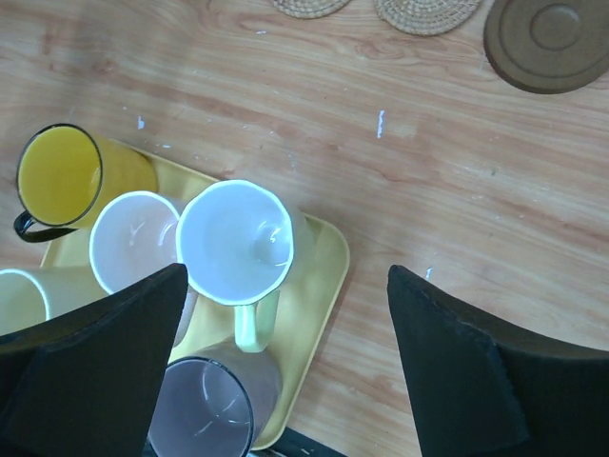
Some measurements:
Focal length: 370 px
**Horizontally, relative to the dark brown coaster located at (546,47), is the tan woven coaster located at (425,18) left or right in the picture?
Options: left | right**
left

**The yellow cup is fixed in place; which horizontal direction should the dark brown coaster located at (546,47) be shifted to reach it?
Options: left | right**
left

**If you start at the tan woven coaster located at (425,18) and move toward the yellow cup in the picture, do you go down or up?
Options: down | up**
down

